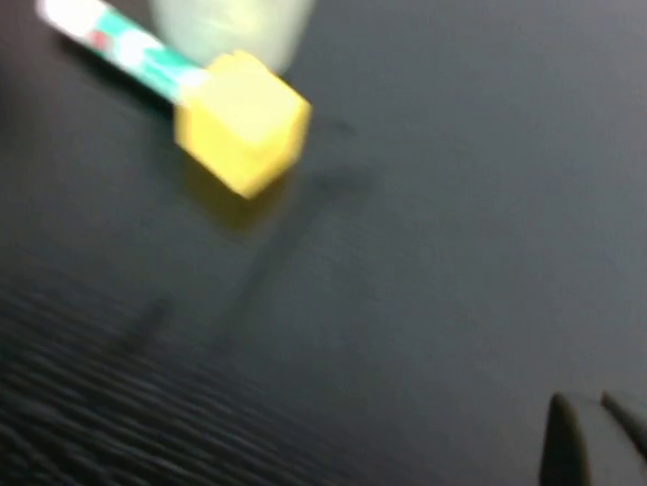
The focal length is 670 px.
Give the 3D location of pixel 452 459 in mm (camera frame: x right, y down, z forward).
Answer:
(46, 77, 238)

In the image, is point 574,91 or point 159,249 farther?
point 574,91

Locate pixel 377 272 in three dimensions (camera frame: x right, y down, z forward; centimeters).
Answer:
(2.2, 1.2, 26.9)

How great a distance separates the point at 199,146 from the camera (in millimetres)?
263

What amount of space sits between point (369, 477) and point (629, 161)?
0.214 meters

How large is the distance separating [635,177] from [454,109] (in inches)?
3.83

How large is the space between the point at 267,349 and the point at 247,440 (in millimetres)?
34

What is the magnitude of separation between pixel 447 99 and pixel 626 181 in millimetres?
97

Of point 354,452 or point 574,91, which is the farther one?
point 574,91

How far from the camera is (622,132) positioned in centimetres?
34.6

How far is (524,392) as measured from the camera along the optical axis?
10.26 inches

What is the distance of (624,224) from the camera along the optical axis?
0.318 m

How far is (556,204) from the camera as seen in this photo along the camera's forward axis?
31.2 cm

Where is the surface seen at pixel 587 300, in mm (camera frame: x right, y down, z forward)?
(114, 25, 291)

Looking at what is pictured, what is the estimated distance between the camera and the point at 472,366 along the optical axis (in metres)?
0.260

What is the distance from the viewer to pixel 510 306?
27.9 cm

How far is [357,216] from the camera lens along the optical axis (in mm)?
279

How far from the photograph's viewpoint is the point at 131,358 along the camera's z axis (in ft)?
0.738

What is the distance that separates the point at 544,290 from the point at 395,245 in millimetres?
68

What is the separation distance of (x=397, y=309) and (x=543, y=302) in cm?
6.7
